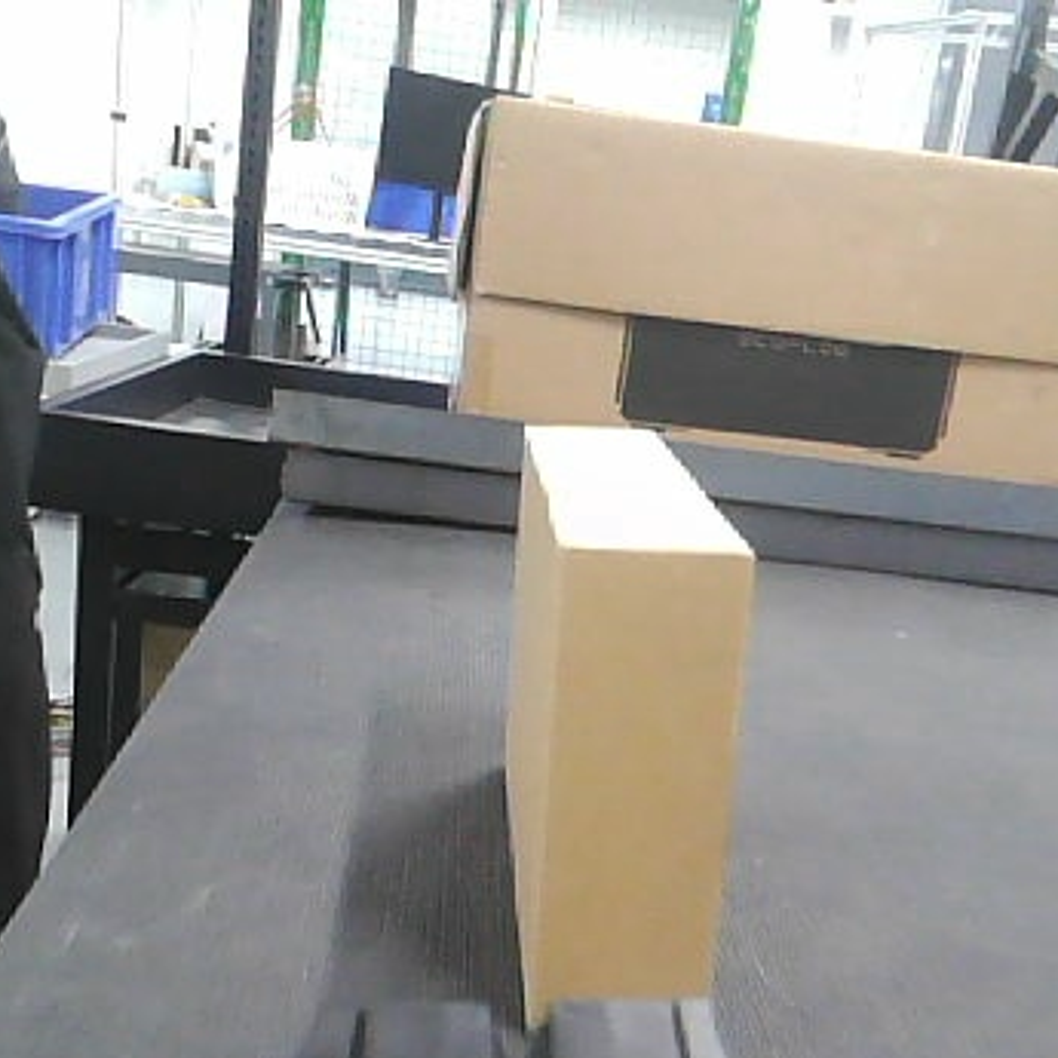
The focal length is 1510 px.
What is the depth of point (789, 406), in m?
1.05
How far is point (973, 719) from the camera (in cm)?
76.4
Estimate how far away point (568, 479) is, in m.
0.41
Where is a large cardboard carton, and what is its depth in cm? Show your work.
Position in the image: (820, 299)
Endpoints: (769, 447), (809, 143)
Apparent size = sqrt((809 - 769)^2 + (447 - 143)^2) = 307 px
Physical size: about 19.9 cm
Depth = focal length * physical size / apparent size = 1510 * 19.9 / 307 = 97.9 cm
